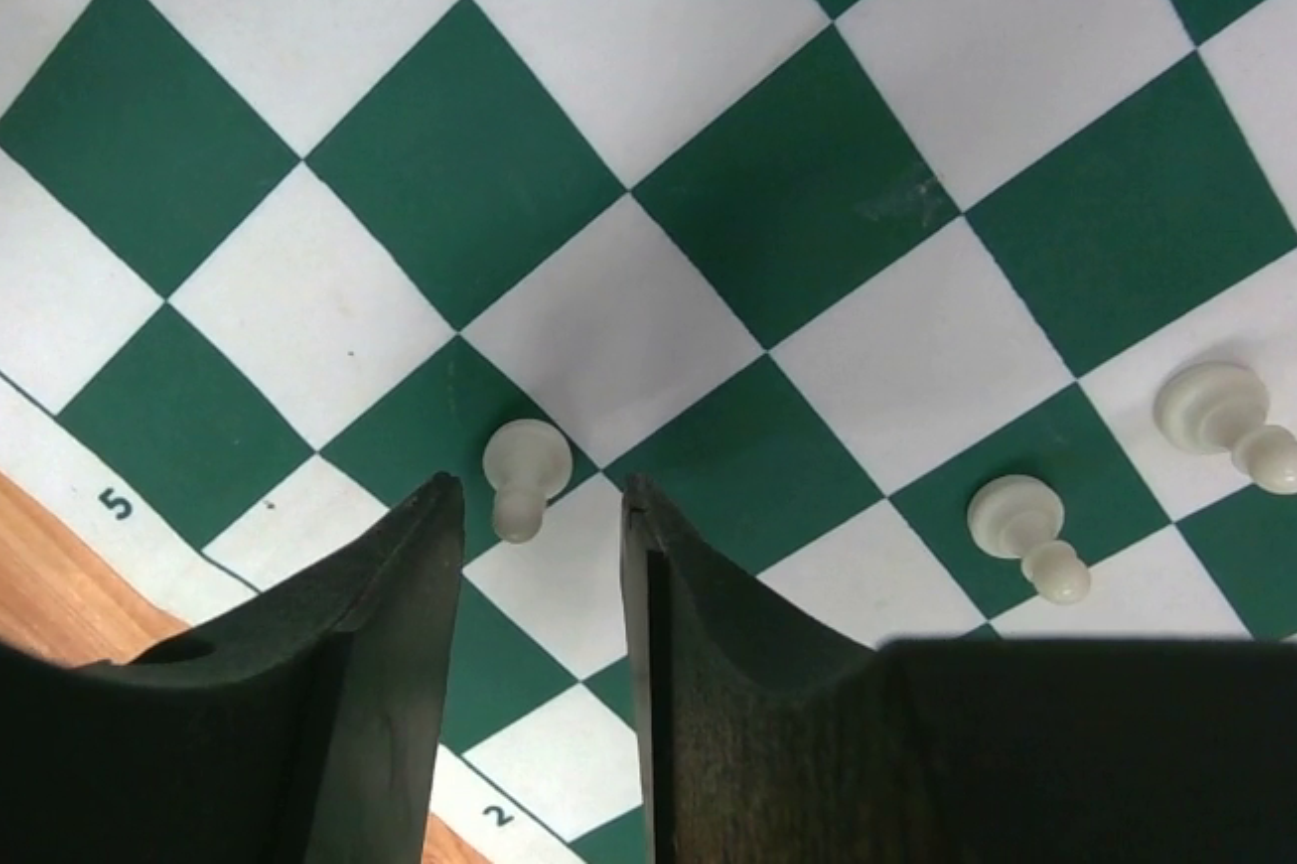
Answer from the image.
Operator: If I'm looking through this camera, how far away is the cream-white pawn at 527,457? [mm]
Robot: ~150 millimetres
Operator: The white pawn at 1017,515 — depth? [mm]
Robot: ~147 millimetres
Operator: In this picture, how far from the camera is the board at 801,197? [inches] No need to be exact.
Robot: ~5 inches
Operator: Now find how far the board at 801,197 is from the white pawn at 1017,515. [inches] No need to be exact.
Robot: ~3 inches
